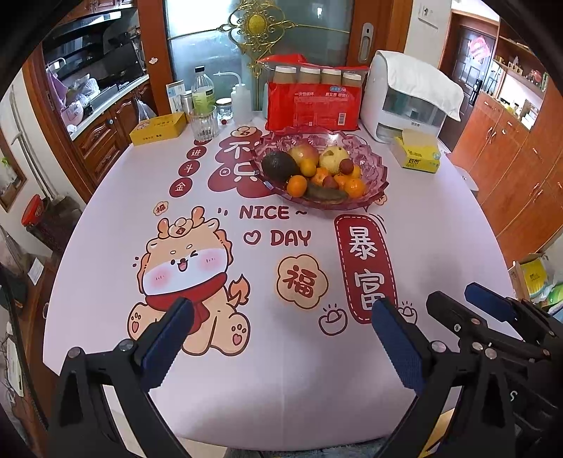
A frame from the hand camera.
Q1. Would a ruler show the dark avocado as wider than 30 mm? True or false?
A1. True

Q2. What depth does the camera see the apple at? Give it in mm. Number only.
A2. 413

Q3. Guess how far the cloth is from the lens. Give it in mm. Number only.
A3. 365

